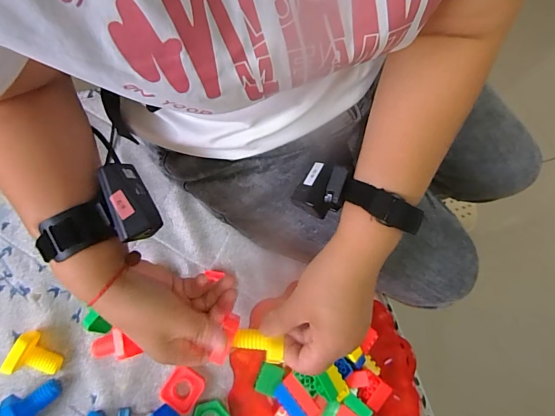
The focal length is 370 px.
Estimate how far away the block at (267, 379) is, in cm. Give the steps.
Opposite edges: (275, 364), (262, 394)
Physical size ≈ 4.0 cm
Size in pixels = √((275 - 262)² + (394 - 364)²) = 33 px
Distance from the camera = focal length × physical size / size in pixels = 370 × 4.0 / 33 = 44.8 cm
